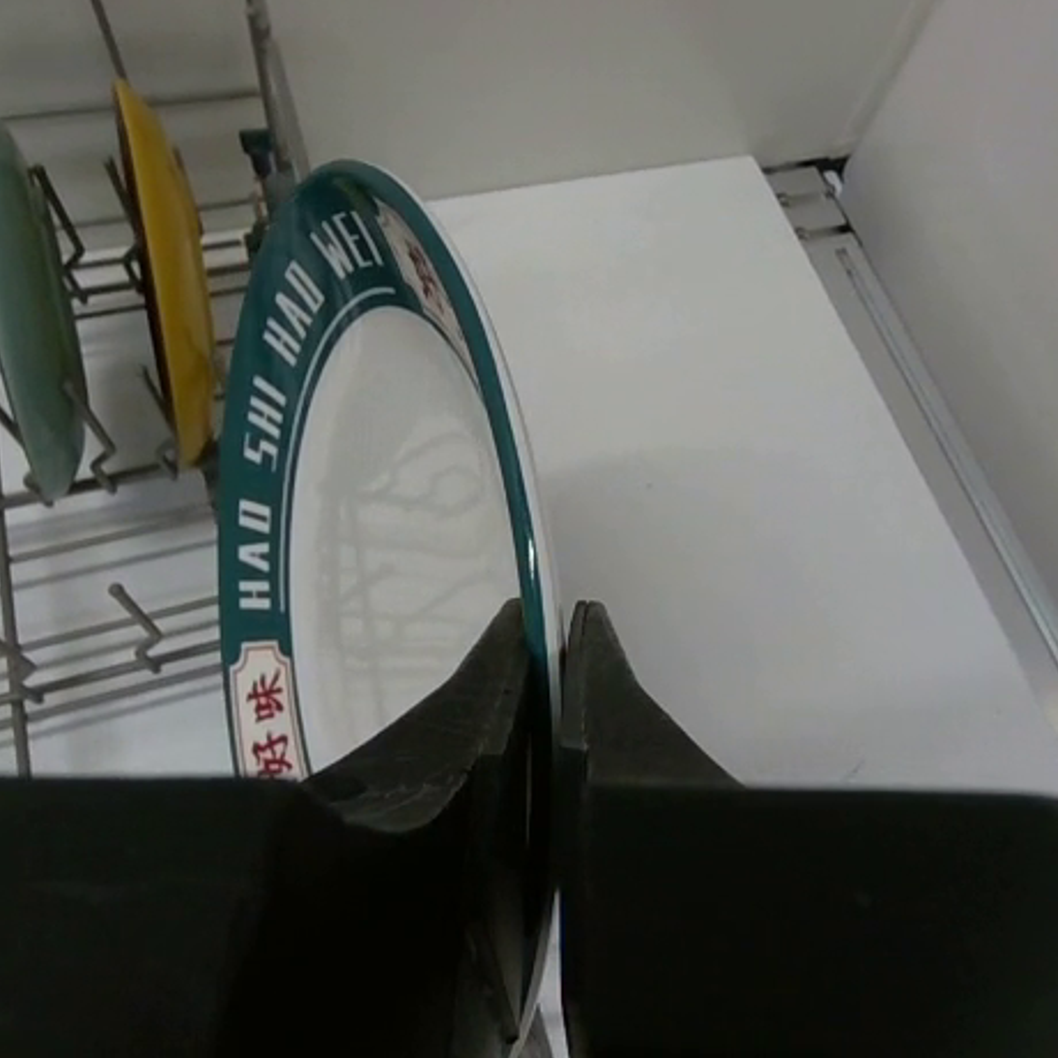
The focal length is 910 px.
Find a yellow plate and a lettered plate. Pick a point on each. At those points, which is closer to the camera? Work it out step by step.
Yellow plate: pixel (169, 263), depth ≈ 29.9 cm
Lettered plate: pixel (376, 516), depth ≈ 23.2 cm
Comparison: 23.2 < 29.9
Closer: lettered plate
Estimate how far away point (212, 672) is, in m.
0.387
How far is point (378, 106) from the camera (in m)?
0.458
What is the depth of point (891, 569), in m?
0.476
